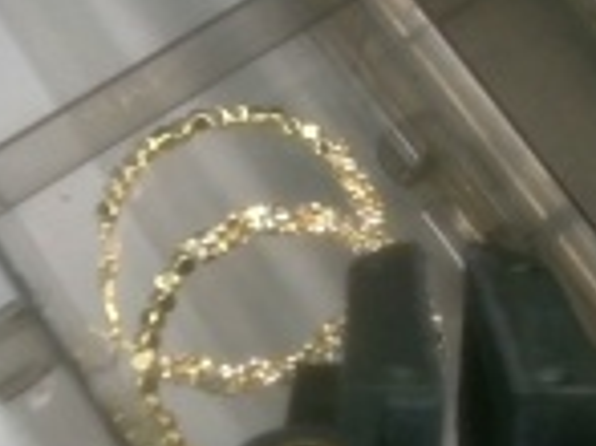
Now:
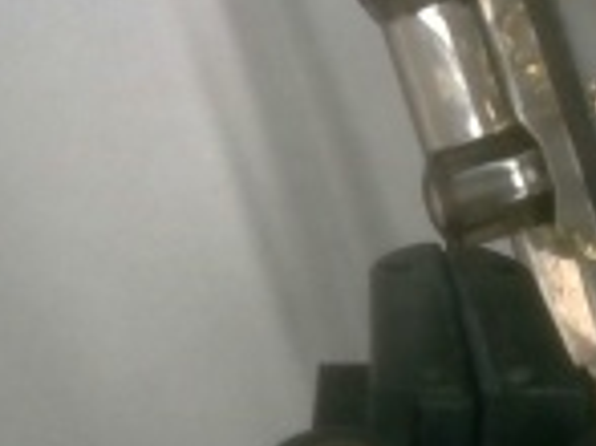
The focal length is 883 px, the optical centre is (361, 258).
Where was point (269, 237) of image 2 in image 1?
out of view
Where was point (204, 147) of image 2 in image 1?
out of view
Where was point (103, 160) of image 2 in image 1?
out of view
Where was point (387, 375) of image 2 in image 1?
on the gripper
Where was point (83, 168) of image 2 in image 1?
out of view
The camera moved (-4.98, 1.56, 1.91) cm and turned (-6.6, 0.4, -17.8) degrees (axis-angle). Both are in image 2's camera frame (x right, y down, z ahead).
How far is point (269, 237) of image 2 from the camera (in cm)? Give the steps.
In image 1: out of view, so can't triangulate
Estimated depth ≈ 13.3 cm
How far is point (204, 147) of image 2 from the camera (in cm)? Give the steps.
In image 1: out of view, so can't triangulate
Estimated depth ≈ 13.3 cm
